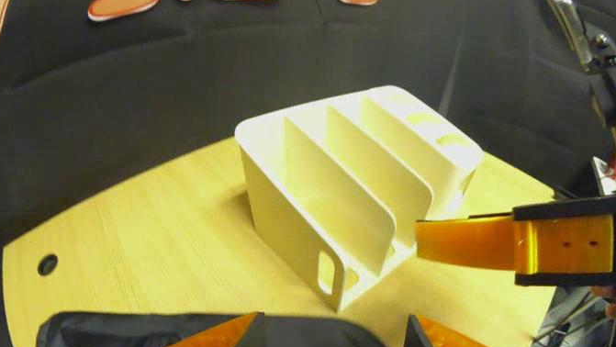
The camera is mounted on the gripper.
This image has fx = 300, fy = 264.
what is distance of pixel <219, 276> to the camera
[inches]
15.0 inches.
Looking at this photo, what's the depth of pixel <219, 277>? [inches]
14.9 inches.
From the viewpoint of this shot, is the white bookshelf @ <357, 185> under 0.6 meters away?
Yes.
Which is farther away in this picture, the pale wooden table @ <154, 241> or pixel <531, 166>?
Pixel <531, 166>.
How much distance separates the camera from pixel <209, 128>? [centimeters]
64.9 centimeters.
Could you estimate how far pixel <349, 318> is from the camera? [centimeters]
32.7 centimeters.
